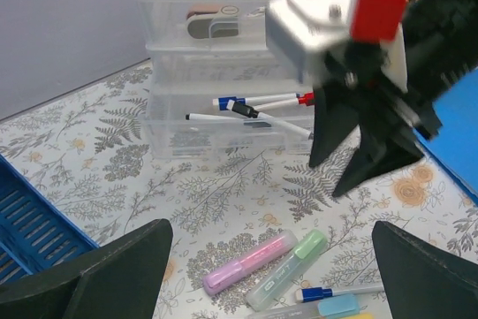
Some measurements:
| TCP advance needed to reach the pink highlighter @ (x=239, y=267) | 9.4 cm |
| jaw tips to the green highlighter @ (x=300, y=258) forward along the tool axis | 10.6 cm |
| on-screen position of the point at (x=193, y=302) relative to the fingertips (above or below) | Below |
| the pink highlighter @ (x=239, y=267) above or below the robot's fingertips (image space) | Below |
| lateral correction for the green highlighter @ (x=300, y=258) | Right |
